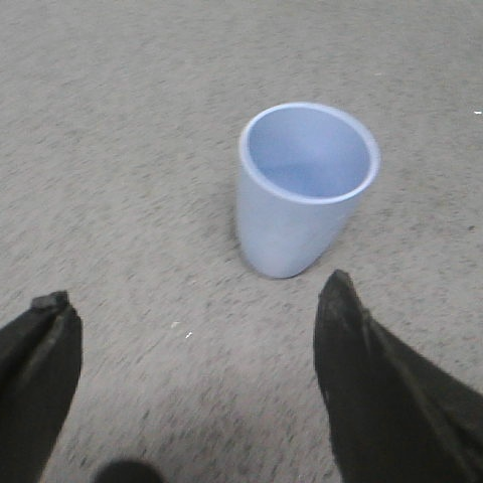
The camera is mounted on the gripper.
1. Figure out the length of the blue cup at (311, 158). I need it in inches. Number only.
4.6
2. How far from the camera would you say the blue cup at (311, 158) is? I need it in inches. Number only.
13.0
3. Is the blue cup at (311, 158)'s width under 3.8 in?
Yes
